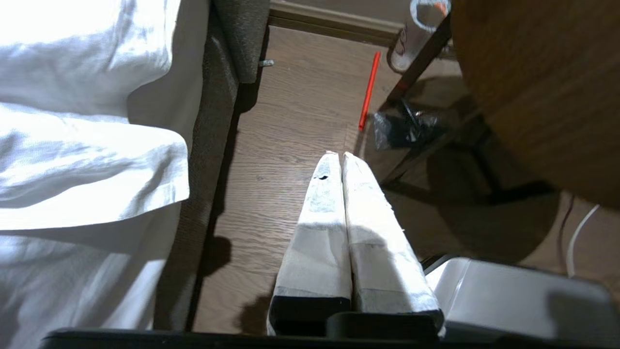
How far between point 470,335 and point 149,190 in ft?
1.612

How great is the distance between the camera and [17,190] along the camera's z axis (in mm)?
172

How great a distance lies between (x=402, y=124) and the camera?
0.815 m

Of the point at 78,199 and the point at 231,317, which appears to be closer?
the point at 78,199

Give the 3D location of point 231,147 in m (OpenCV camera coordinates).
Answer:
(-0.193, -0.077, 0.781)

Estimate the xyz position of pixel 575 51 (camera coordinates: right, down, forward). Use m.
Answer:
(0.190, -0.090, 0.221)

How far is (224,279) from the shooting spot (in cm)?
71.8

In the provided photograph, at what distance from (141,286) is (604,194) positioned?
0.480 m

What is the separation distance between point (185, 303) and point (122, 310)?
0.842ft

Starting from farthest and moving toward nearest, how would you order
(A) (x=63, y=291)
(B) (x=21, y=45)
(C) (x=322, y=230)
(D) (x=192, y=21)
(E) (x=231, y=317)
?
(E) (x=231, y=317) → (D) (x=192, y=21) → (A) (x=63, y=291) → (B) (x=21, y=45) → (C) (x=322, y=230)

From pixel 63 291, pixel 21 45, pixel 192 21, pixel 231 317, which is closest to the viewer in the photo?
pixel 21 45

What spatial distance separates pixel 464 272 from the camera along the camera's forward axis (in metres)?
0.489

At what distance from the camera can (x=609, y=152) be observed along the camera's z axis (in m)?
0.246

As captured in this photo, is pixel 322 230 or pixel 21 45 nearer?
pixel 322 230

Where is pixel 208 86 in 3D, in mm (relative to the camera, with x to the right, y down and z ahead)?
(-152, -139, 472)

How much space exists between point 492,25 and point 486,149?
66.6 cm

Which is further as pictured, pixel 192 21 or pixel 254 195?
pixel 254 195

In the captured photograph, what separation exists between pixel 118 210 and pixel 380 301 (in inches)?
7.65

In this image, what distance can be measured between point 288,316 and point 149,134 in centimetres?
19.2

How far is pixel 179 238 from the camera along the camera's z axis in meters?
0.462

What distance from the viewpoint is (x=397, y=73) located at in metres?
0.865

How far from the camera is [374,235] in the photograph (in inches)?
3.48

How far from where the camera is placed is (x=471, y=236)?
0.799 m
